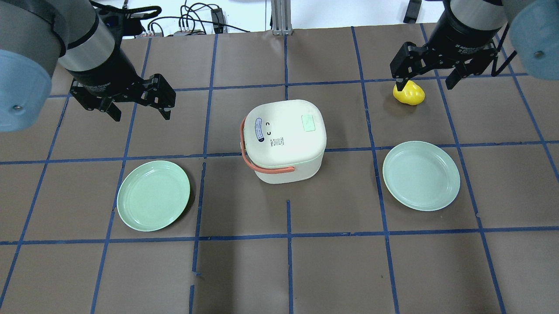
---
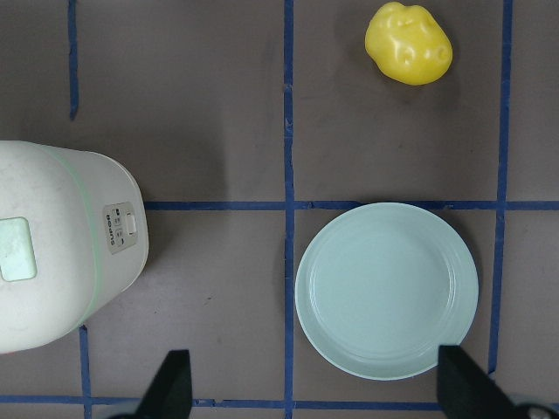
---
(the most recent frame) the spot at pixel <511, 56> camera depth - 445 mm
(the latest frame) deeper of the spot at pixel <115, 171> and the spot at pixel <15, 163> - The spot at pixel <115, 171>
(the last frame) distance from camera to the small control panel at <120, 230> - 372 mm
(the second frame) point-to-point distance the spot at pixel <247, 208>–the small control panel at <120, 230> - 148 mm
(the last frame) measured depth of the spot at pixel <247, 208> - 470 mm
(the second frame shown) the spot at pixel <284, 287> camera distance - 478 mm
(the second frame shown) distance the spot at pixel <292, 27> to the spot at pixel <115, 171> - 246 mm
